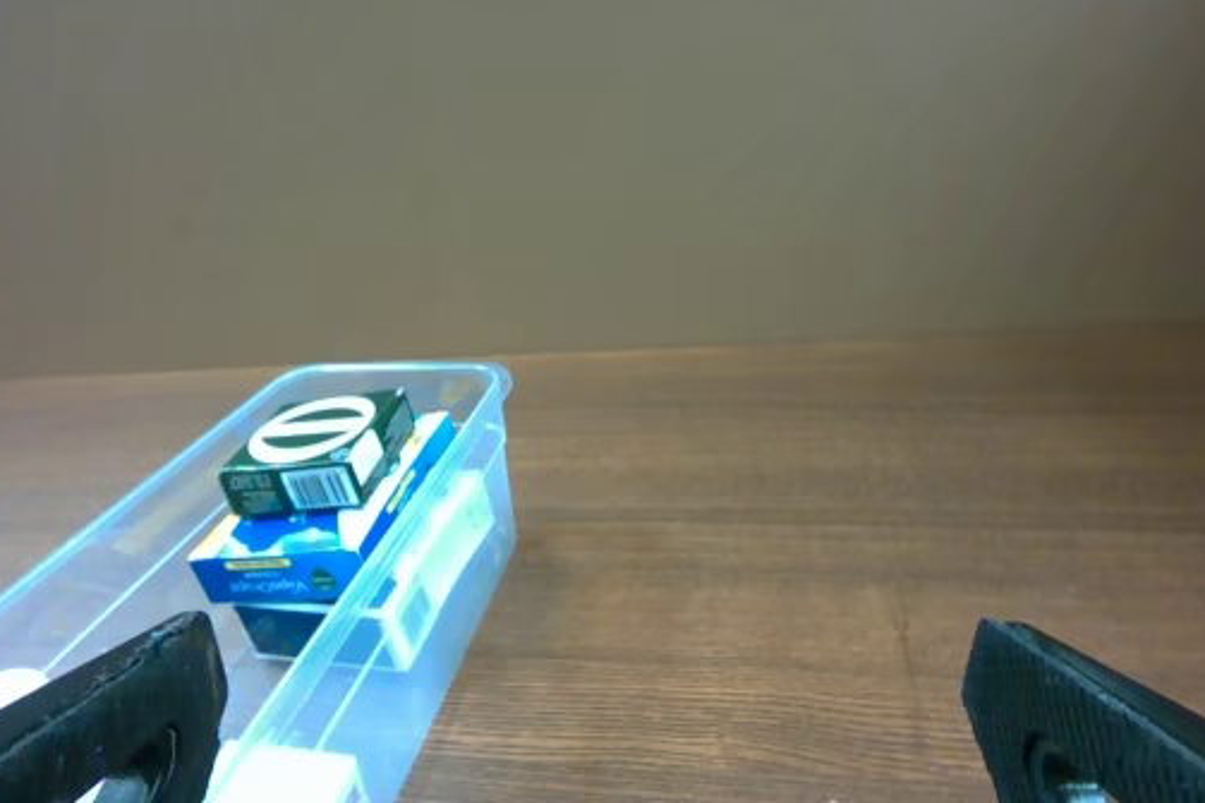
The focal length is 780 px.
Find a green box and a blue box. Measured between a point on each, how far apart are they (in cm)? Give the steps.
Green box: at (312, 463), depth ≈ 32.1 cm
Blue box: at (291, 559), depth ≈ 31.4 cm
Difference across the image ≈ 3.9 cm
Depth difference = 32.1 - 31.4 = 0.7 cm
Straight-line distance = sqrt(difference across the image^2 + depth difference^2) = sqrt(3.9^2 + 0.7^2) = 4.0 cm
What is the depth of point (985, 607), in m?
0.346
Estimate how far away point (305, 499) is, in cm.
32.7
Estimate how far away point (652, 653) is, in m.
0.342
